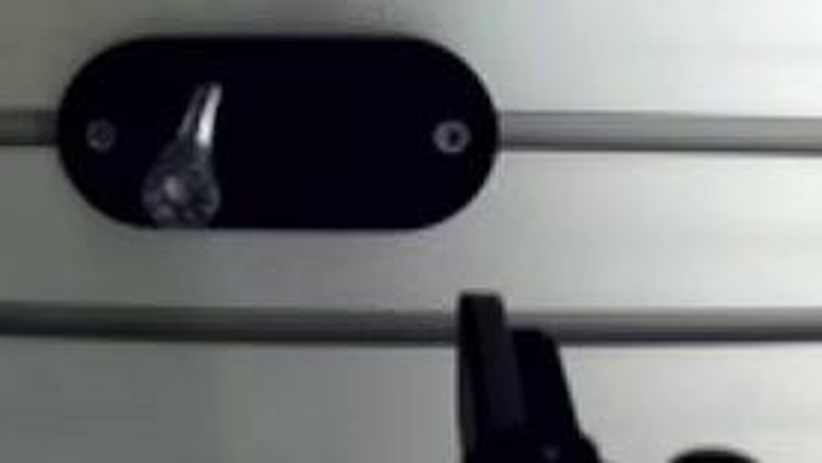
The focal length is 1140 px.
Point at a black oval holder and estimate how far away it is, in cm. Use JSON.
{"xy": [357, 120], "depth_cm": 26.1}
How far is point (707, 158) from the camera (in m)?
0.28
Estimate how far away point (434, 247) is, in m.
0.28
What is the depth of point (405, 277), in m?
0.28
